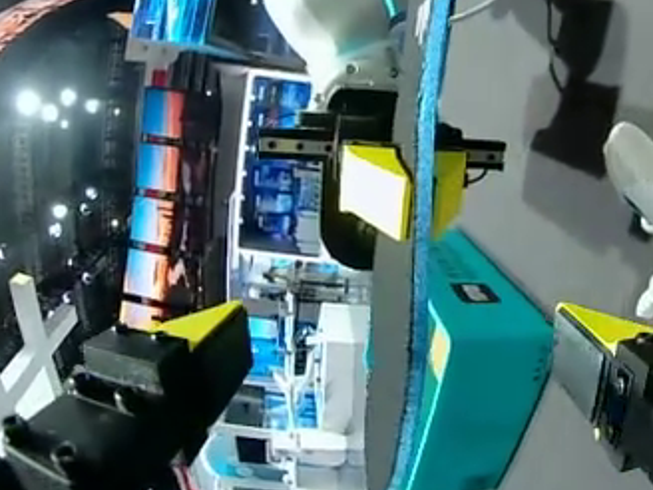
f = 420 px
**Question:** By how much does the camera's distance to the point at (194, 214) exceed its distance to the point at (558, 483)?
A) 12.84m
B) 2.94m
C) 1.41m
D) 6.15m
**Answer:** D)

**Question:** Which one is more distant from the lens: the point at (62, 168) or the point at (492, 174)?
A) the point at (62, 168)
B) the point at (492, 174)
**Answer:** A)

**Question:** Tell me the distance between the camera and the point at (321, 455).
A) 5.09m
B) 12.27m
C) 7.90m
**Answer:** A)

